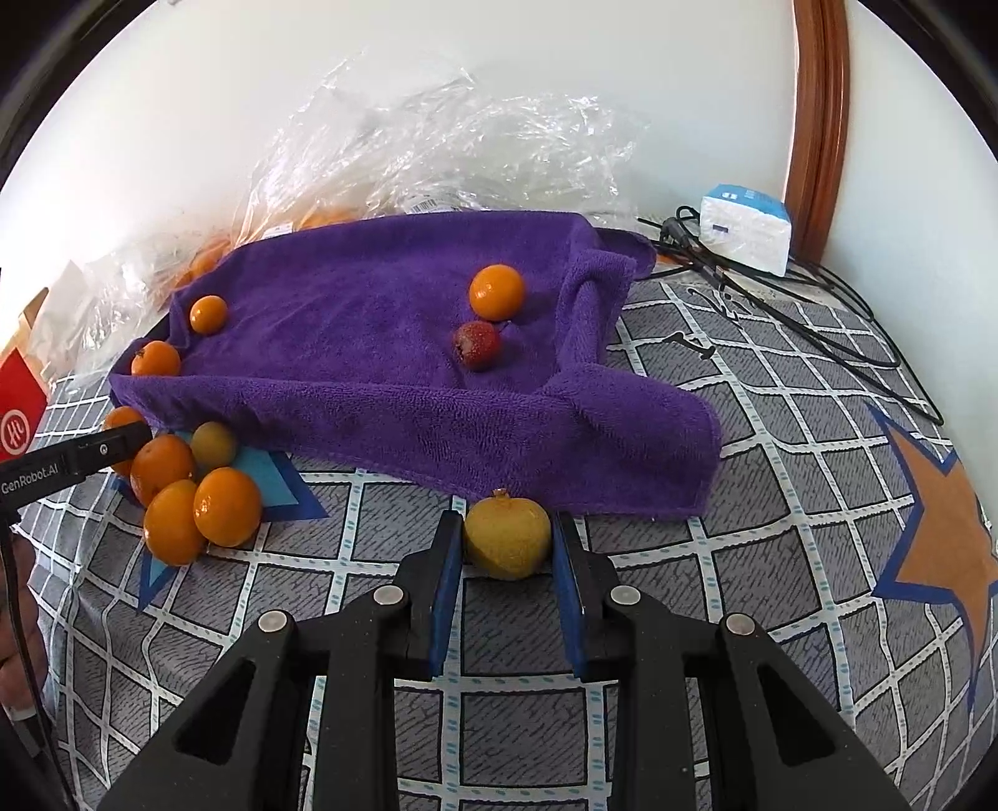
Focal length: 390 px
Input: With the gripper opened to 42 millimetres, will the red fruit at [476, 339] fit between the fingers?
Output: yes
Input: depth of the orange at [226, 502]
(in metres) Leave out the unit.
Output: 0.117
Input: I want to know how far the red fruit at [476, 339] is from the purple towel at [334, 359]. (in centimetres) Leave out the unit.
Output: 8.5
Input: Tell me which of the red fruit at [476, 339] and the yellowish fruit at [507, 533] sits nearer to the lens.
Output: yellowish fruit
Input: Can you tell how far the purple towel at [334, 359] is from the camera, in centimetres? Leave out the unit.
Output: 19.6
